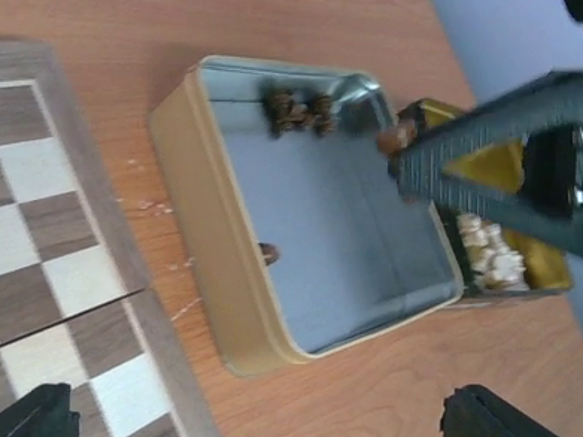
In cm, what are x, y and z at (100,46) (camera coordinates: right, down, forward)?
(-12.0, -10.7, 35.6)

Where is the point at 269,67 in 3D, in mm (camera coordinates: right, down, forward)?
(-15, -99, 381)

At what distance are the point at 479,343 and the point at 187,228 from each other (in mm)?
303

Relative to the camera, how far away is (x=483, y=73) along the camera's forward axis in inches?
29.84

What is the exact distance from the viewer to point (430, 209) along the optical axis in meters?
0.442

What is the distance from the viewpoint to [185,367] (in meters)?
0.288

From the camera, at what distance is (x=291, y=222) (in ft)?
1.354

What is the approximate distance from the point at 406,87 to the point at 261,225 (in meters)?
0.286

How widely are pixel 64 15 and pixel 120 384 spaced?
0.225 metres

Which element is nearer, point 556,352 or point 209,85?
point 209,85

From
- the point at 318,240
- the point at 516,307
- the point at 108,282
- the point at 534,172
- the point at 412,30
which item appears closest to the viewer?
the point at 534,172

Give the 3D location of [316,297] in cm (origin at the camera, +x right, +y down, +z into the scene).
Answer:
(1.7, 5.4, 40.3)

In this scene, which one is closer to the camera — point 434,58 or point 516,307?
point 516,307

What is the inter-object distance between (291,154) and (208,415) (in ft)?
0.704

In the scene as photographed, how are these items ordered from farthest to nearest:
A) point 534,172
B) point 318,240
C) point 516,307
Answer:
point 516,307 > point 318,240 > point 534,172

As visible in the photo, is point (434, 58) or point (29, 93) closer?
point (29, 93)

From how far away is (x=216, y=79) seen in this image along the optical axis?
367 mm

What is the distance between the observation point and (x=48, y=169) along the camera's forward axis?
27.6cm

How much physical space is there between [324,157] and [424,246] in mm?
103

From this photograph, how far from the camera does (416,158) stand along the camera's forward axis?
0.218m

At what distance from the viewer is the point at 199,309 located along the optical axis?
1.104 ft

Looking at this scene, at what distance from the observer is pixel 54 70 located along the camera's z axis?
0.299 metres

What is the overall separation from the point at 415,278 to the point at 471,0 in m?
0.468
